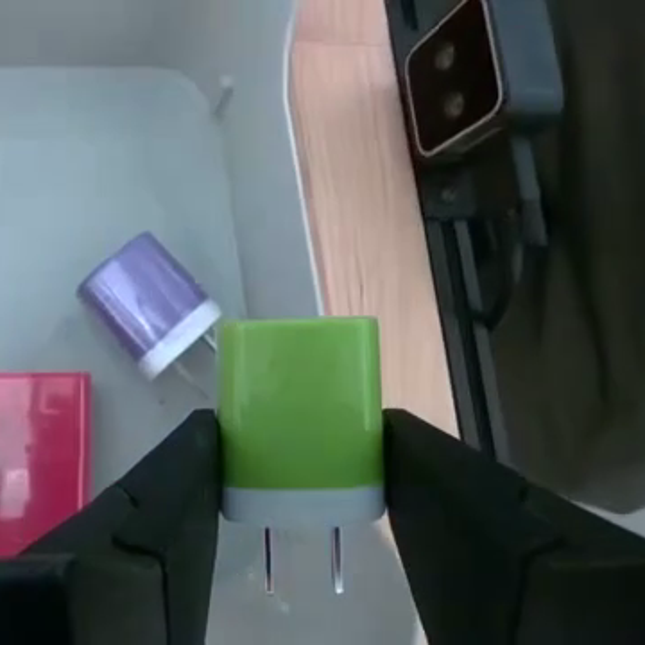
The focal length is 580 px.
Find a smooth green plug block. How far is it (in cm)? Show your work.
Pixel: (300, 366)
Edge pixels: (301, 319), (301, 488)
Size in the image = 488 - 319 = 169 px
Physical size ≈ 2.7 cm
Depth = focal length × physical size / size in the image = 580 × 2.7 / 169 = 9.3 cm
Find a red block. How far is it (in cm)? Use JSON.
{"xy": [0, 429], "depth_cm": 15.5}
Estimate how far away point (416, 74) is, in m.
0.215
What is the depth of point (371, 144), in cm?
22.8
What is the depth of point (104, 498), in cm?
7.1
